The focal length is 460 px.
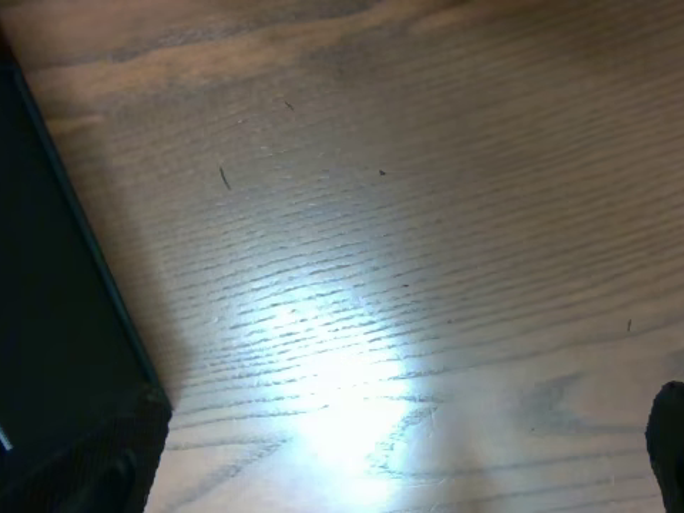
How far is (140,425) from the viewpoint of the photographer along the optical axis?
0.087 m

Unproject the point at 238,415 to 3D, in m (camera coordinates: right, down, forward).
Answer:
(-0.055, 0.086, 0.255)

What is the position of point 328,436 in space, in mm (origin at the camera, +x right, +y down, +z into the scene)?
(-7, 99, 256)

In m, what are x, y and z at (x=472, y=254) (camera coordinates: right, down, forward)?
(0.063, -0.001, 0.218)

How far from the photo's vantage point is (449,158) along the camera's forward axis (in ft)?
0.672

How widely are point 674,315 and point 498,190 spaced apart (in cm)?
11.5

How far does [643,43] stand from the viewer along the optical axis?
0.601ft

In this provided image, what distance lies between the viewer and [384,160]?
0.207 meters

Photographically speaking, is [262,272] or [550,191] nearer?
[550,191]

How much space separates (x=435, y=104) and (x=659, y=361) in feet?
0.580

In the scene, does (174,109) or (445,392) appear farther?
(445,392)

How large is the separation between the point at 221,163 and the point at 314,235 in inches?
2.08

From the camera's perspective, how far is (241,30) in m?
0.195

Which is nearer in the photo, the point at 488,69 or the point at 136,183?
the point at 488,69

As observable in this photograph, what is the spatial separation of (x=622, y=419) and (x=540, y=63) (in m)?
0.192

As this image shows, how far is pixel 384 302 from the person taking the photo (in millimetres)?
229

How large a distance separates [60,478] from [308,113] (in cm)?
16.5

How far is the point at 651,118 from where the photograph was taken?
0.630 ft

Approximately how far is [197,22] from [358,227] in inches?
4.31

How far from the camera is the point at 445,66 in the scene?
193mm

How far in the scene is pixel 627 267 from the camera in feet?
0.701
